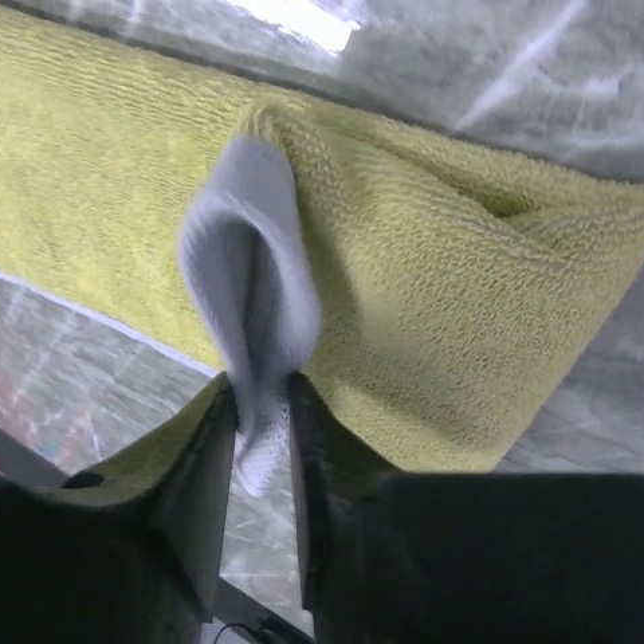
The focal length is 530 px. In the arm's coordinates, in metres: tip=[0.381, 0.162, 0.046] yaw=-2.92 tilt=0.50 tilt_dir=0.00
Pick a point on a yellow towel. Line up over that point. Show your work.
Yellow towel: at (50, 148)
Where the gripper would land: (261, 384)
Offset right in the image ≈ -0.090 m
Offset up in the image ≈ 0.040 m
Image right, in the arm's axes = (cos(yaw), sin(yaw)) = (cos(-2.92), sin(-2.92)) = (-0.976, -0.220)
Image up, in the arm's axes = (-sin(yaw), cos(yaw)) = (0.220, -0.976)
Move = offset right × image right + offset up × image up = -0.090 × (-0.976, -0.220) + 0.040 × (0.220, -0.976) = (0.097, -0.019) m
New position = tip + move = (0.381, 0.162) + (0.097, -0.019) = (0.478, 0.143) m
Distance to move = √(0.097² + (-0.019)²) = 0.099 m
Lined up to begin with (within 0.02 m)? 0.099 ≥ 0.02, so no
